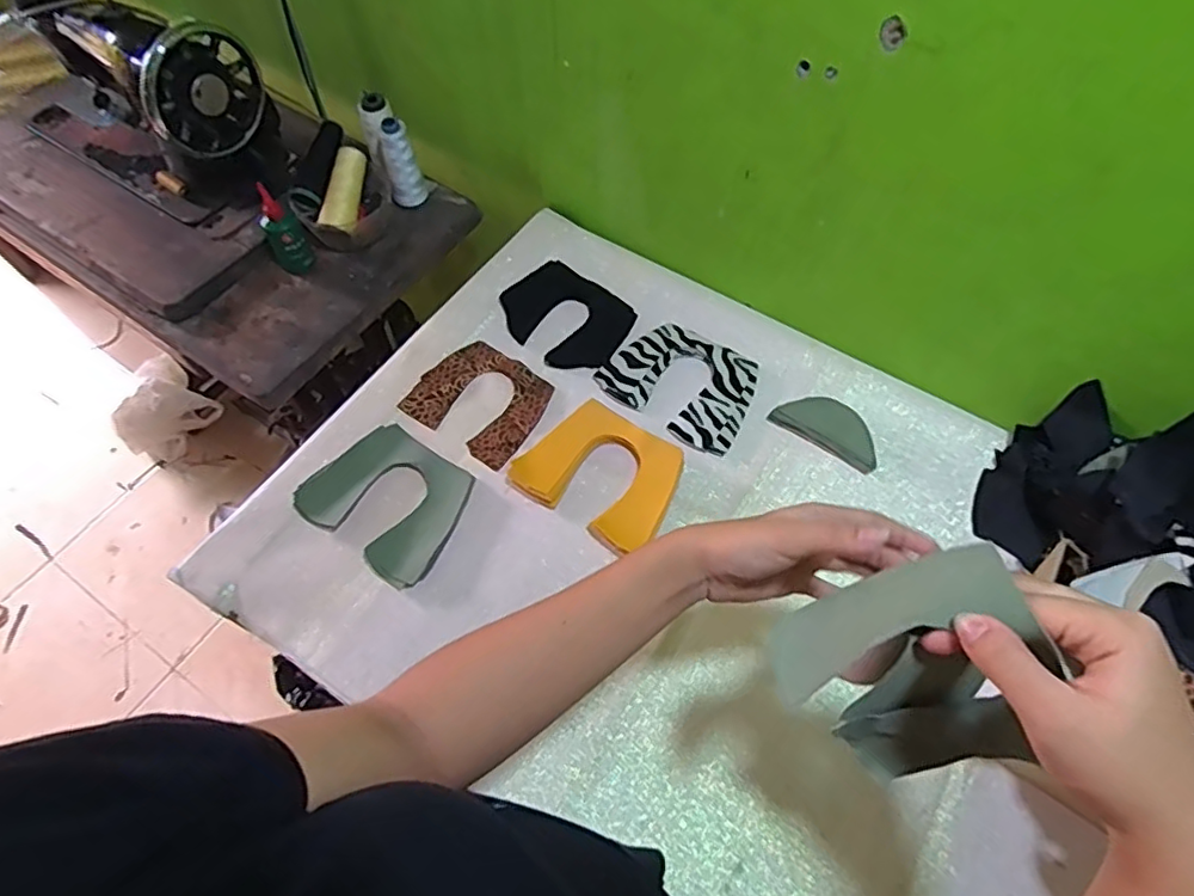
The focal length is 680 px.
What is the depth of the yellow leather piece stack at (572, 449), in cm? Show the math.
Endpoints: (526, 451), (656, 533)
Physical span ≈ 15.7 cm
Span in the image = √((656 − 526)² + (533 − 451)²) = 154 px
Depth = focal length × physical span / span in the image = 680 × 15.7 / 154 = 69.3 cm
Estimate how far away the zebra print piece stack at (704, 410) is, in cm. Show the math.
Endpoints: (599, 367), (735, 440)
Physical span ≈ 17.2 cm
Span in the image = √((735 − 599)² + (440 − 367)²) = 154 px
Depth = focal length × physical span / span in the image = 680 × 17.2 / 154 = 75.9 cm
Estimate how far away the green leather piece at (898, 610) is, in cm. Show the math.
Endpoints: (766, 662), (1066, 664)
Physical span ≈ 14.4 cm
Span in the image = √((1066 − 766)² + (664 − 662)²) = 300 px
Depth = focal length × physical span / span in the image = 680 × 14.4 / 300 = 32.6 cm
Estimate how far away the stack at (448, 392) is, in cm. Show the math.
Endpoints: (430, 369), (530, 433)
Physical span ≈ 13.2 cm
Span in the image = √((530 − 430)² + (433 − 369)²) = 119 px
Depth = focal length × physical span / span in the image = 680 × 13.2 / 119 = 75.4 cm
